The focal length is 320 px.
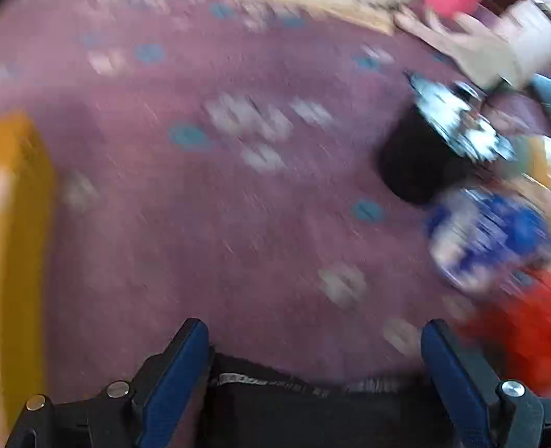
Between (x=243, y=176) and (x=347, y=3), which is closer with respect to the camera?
(x=243, y=176)

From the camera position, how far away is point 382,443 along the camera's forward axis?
0.310 ft

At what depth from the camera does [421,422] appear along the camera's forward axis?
9.9 cm

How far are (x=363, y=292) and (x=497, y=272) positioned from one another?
0.225ft

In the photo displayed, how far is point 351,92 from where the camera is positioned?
0.711 ft

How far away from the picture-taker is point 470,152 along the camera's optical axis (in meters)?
0.13

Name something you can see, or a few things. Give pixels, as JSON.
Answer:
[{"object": "yellow box", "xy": [15, 209]}]

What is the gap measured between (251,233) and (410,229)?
8.7 centimetres

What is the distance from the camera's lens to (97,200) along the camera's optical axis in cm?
14.9

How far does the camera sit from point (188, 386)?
93mm

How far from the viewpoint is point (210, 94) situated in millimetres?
193

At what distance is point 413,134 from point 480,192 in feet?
0.18

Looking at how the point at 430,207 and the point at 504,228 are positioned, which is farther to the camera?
the point at 430,207

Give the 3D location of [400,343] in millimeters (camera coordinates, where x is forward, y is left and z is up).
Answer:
(134, -57, -56)

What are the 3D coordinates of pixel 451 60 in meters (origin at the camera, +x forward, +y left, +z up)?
(0.275, -0.184, 0.181)

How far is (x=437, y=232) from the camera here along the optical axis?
0.15 m

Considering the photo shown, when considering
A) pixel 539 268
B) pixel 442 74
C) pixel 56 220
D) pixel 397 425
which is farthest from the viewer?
pixel 442 74

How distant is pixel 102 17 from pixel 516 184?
39.2cm
